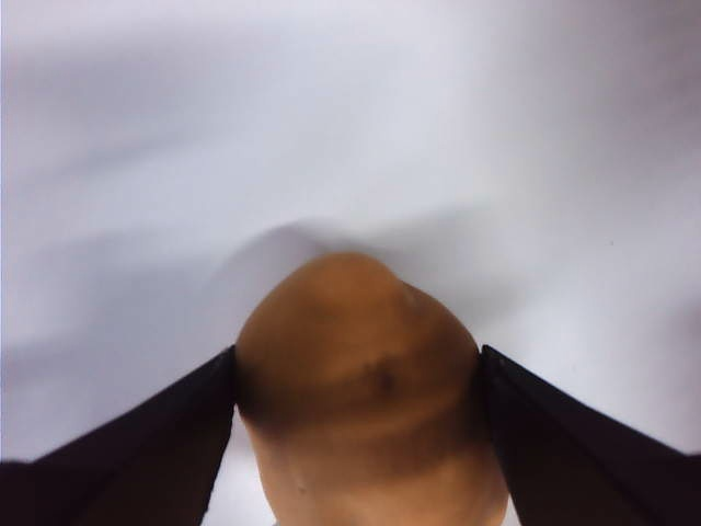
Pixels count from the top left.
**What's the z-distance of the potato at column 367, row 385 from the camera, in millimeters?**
The camera is 111 millimeters from the potato at column 367, row 385.

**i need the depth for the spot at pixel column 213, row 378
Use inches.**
About 4.5 inches.

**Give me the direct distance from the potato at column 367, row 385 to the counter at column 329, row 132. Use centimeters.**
I'd say 9.5 centimeters.

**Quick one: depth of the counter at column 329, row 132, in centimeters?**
The counter at column 329, row 132 sits about 17.1 centimeters away.

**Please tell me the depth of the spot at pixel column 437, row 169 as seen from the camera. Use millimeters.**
178 millimeters from the camera.

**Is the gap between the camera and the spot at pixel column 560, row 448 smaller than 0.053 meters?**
nope

